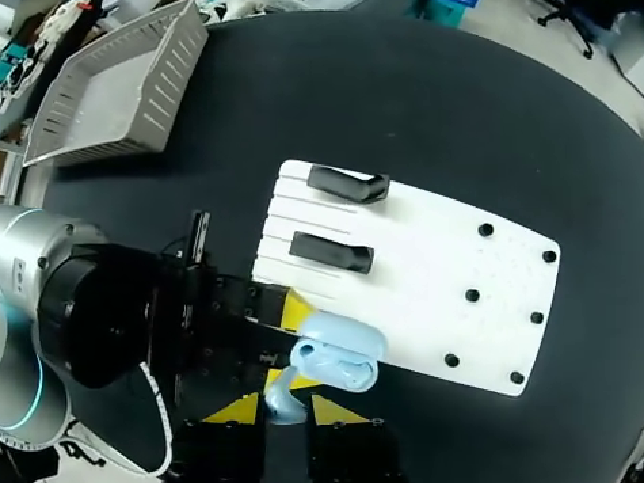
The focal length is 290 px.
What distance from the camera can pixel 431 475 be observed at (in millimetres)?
215

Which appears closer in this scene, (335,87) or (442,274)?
(442,274)

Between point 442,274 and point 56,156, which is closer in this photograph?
point 442,274

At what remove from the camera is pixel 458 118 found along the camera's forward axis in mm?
263

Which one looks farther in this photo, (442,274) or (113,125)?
(113,125)

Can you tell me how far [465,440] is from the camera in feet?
0.712

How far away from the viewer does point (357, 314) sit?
9.59 inches

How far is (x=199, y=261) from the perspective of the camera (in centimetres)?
16.1

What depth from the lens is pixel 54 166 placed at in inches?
14.36

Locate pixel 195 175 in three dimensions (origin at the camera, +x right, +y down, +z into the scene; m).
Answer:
(-0.139, -0.079, 0.297)

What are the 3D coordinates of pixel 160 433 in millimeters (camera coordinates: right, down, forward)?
(-206, 244, 264)

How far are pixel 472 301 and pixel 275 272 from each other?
7.10 inches

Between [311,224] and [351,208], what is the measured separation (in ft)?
0.130

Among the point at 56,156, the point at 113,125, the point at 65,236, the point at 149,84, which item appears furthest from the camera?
the point at 113,125

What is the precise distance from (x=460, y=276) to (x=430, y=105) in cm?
18.0

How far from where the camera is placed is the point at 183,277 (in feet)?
0.496

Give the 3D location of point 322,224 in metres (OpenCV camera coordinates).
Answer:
(0.000, -0.015, 0.259)

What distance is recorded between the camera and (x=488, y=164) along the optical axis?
9.92 inches

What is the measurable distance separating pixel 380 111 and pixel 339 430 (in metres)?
0.285

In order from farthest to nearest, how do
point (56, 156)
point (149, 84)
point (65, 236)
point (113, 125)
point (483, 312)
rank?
point (113, 125), point (56, 156), point (149, 84), point (483, 312), point (65, 236)

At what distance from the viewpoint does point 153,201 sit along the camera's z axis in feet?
0.992

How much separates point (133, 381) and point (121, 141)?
0.986 ft
